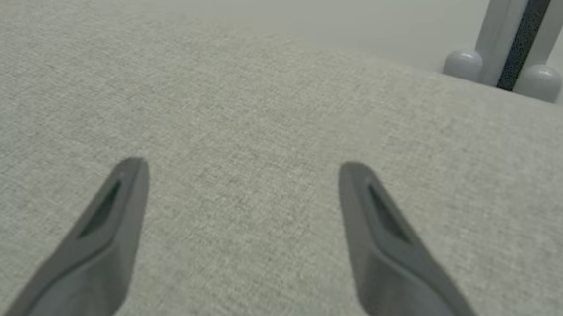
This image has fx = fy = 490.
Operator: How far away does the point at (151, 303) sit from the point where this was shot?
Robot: 0.140 m
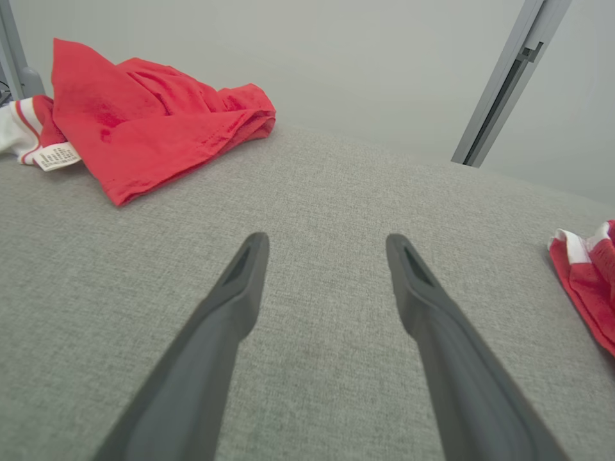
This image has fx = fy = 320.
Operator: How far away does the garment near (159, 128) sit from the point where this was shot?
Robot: 0.259 m
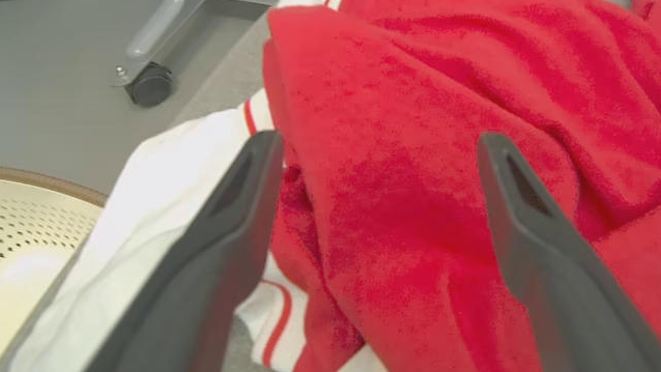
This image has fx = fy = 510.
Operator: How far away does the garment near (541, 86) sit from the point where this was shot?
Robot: 0.161 m
